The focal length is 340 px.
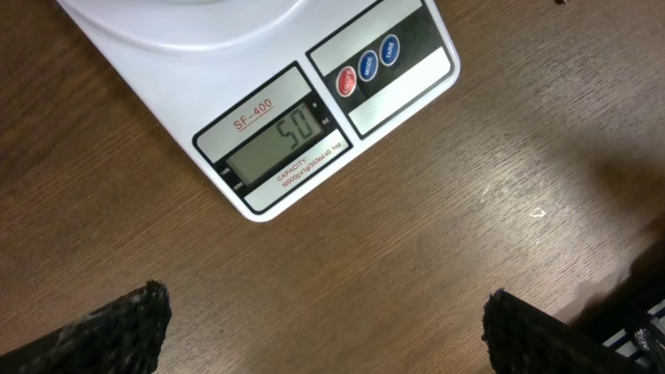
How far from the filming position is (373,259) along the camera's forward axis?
0.227 metres

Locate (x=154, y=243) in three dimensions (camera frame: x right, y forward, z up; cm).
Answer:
(-10.8, 20.2, -3.3)

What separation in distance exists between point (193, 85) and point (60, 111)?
0.080m

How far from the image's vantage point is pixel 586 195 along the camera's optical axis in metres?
0.243

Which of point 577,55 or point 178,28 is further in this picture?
point 577,55

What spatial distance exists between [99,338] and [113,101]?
158 mm

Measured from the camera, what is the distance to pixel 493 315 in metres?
0.095

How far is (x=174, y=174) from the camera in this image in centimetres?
19.6

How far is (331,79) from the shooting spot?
0.588 ft

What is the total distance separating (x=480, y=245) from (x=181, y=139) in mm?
204

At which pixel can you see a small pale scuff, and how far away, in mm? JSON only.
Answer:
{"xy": [536, 212], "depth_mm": 239}

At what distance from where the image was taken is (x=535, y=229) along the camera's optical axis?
24.1cm

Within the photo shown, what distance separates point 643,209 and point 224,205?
0.998 ft

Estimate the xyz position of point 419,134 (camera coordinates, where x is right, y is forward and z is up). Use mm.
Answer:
(54, 214, 34)

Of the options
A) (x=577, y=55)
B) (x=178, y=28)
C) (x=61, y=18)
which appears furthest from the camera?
(x=577, y=55)

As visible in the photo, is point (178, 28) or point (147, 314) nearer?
point (147, 314)

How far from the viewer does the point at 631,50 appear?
22.5cm

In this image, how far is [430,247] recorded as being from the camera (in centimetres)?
23.2
